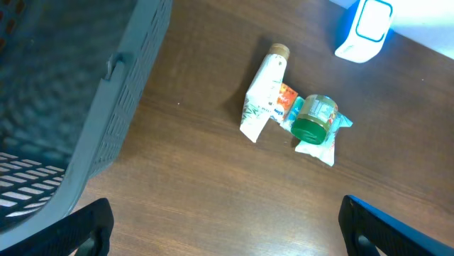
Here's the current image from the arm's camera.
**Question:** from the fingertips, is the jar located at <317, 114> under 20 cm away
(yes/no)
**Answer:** no

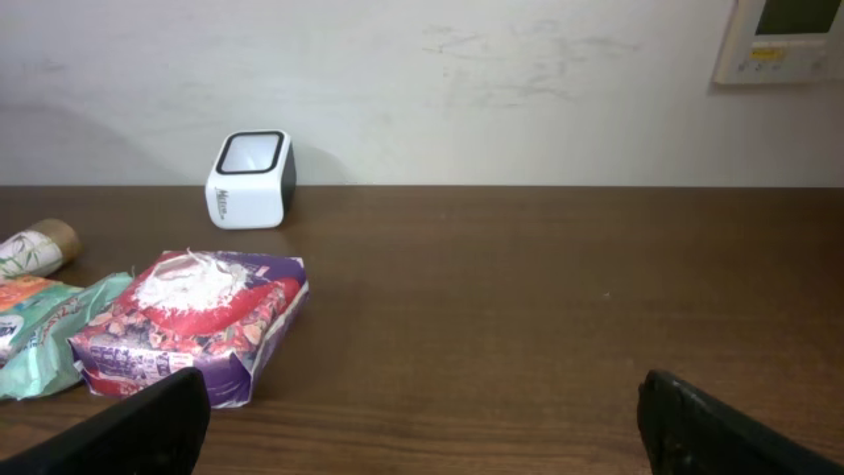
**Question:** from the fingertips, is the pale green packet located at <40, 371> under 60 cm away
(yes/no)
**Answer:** yes

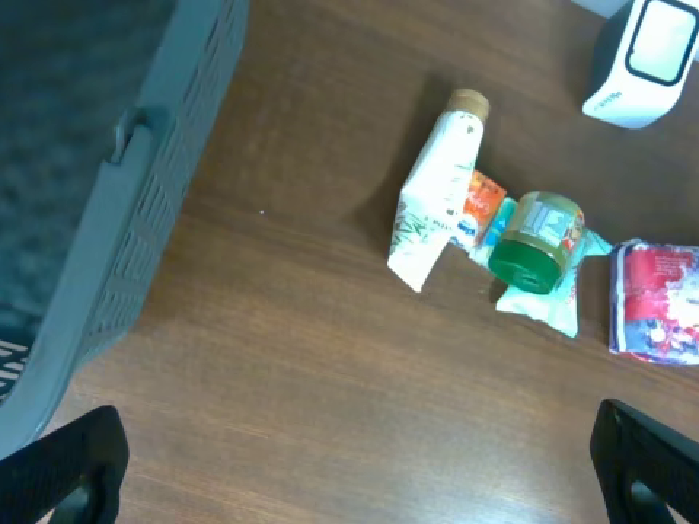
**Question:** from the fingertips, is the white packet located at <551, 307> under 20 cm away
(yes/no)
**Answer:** no

